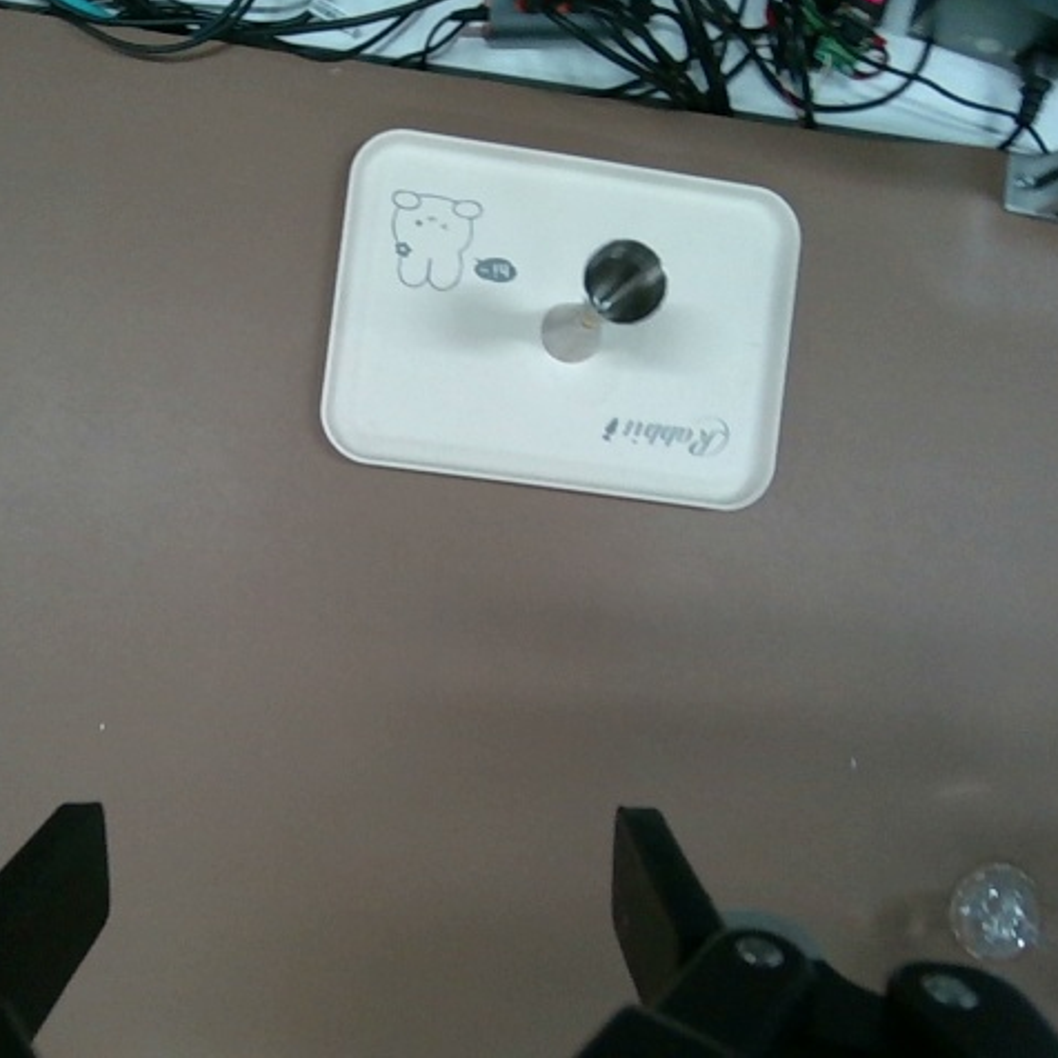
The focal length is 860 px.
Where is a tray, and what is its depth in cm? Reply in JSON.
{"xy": [430, 392], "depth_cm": 57.3}
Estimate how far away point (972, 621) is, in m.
0.608
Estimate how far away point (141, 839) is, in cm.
56.1
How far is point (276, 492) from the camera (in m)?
0.568
